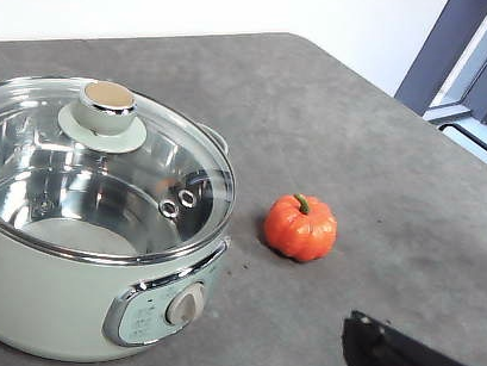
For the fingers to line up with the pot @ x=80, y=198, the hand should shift 8.7 cm left.
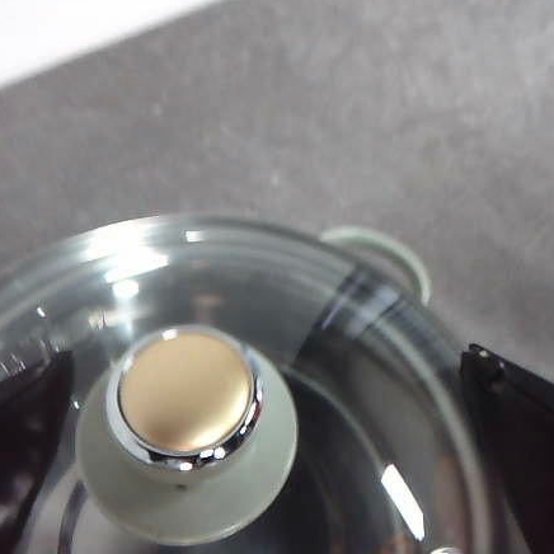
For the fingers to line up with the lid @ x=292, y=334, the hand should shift 1.2 cm right.
